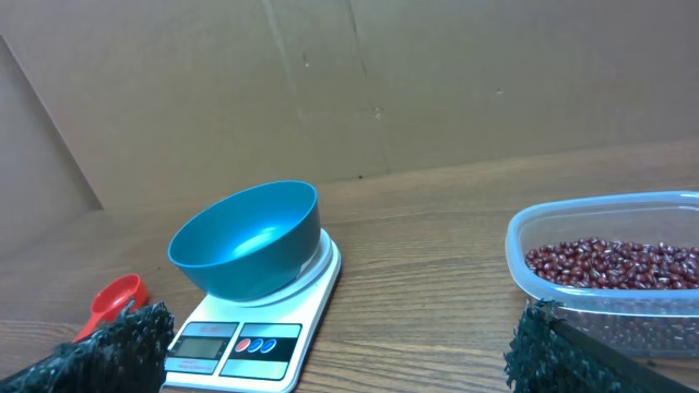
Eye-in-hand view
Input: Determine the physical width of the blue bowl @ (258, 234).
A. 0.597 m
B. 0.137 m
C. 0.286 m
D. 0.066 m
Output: B.
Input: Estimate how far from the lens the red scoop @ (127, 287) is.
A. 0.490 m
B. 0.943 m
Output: A.
